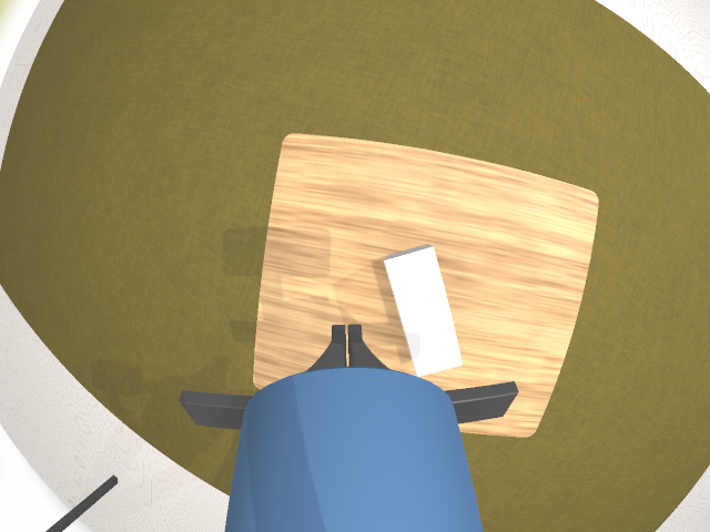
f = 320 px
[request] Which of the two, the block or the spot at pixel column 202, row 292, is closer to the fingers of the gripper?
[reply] the block
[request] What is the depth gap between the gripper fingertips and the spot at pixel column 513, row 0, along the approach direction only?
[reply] about 24.5 cm
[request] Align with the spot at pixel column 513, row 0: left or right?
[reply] right
